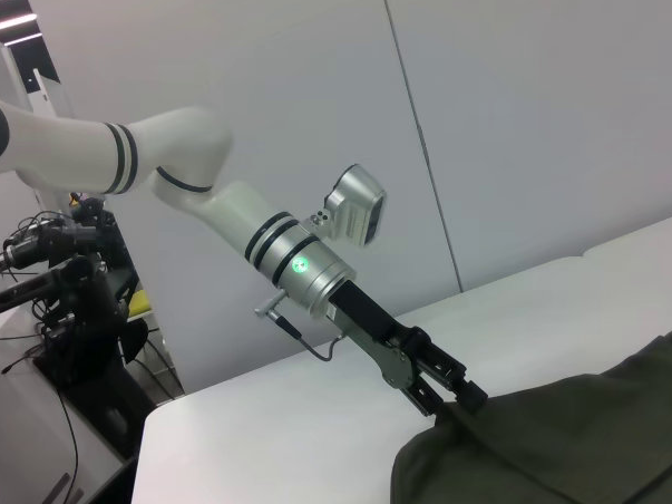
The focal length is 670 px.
### The spot at (344,342) from the spot at (497,28), distance, in inches?
17.6 in

### At what distance from the camera does the spot at (651,367) appear, in inches?
22.4 in

### So how far away from us is the spot at (519,177) in this picture, in inches?
36.2 in

### I'm checking: the spot at (546,289) further than 20 in from the camera? Return a boolean.
true

### Let me know the depth of the spot at (497,28). Report lengths in inches.
33.9 in

### Let me check the distance from the spot at (546,289) to the spot at (651,367). Report lengths in inches.
10.9 in

